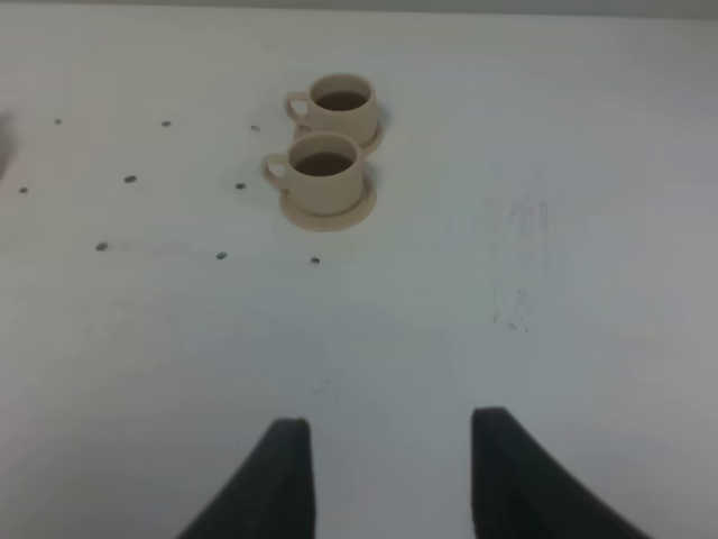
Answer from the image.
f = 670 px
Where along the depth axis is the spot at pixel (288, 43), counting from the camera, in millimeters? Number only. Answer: 672
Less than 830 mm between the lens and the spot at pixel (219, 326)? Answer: Yes
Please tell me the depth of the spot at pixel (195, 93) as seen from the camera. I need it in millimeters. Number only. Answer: 623
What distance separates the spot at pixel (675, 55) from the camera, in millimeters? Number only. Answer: 625
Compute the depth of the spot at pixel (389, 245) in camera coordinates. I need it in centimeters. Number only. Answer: 48.5
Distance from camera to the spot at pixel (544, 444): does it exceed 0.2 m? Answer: Yes
